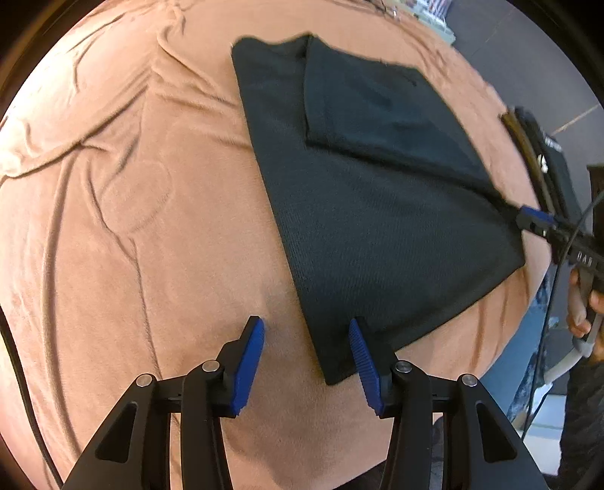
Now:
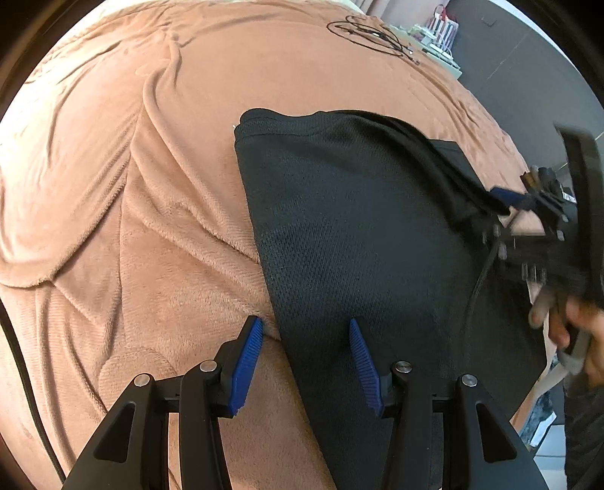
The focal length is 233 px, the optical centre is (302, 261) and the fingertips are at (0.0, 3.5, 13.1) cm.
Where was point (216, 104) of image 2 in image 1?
[216, 40]
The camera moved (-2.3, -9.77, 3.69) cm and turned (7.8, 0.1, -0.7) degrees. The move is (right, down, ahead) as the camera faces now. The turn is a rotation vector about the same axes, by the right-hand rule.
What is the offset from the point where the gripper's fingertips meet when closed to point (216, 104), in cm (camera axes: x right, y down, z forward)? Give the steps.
In image 1: (216, 40)
Lens distortion: too large to triangulate
Estimated depth ≈ 16.2 cm
Right of the camera ≈ -7.7 cm
Down from the camera ≈ -14.1 cm
From the fingertips = (right, down, depth) - fingertips = (-7.7, -14.1, 16.2) - (0.0, 3.5, 13.1) = (-7.7, -17.6, 3.1) cm
Is that point where the fingertips would close? no
